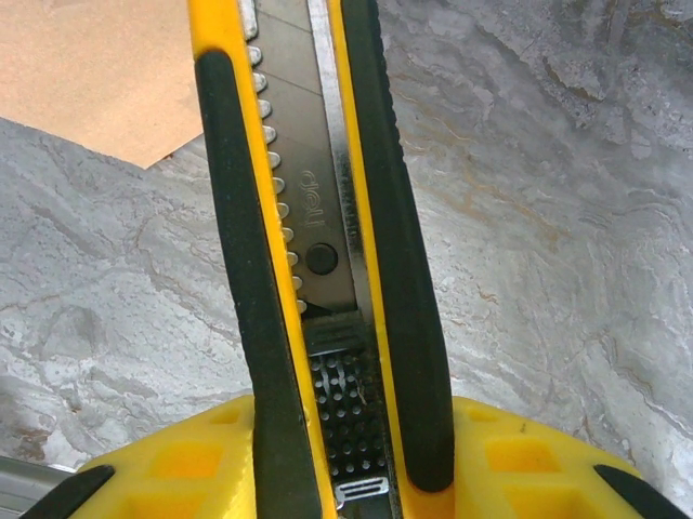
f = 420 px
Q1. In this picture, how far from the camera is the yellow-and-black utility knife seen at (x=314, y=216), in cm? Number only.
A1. 7.7

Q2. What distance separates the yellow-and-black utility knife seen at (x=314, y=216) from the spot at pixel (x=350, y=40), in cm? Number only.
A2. 3.0

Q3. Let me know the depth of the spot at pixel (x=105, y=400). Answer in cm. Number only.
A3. 22.4

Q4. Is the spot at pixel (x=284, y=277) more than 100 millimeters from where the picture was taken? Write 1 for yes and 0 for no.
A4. 0

